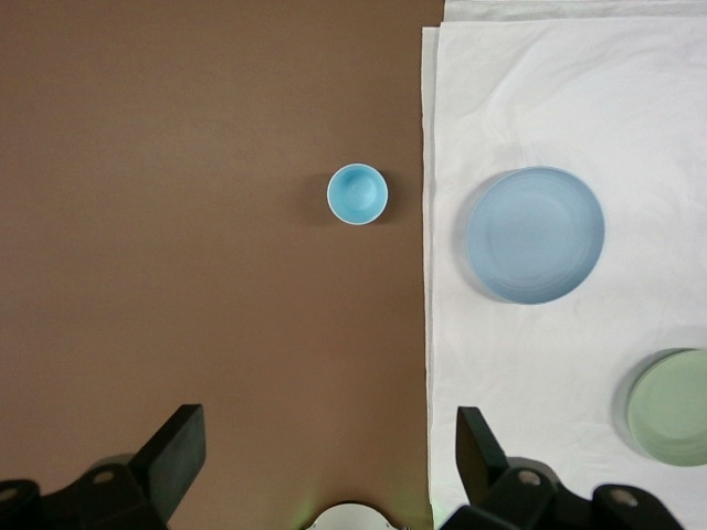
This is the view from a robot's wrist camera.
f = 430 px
**Judge whether the spot at pixel (268, 327) lies more than 13 inches away from the camera.
a. Yes
b. No**
a

**what depth is the spot at pixel (362, 158) at
a. 46.9 inches
b. 176.6 inches
c. 91.0 inches
d. 24.2 inches**
d

**I'm checking: the spot at pixel (189, 313) further than 10 inches from the camera?
a. No
b. Yes**
b

**Compared with the spot at pixel (434, 475), is the spot at pixel (422, 43) farther from the camera?
a. No
b. Yes**
a

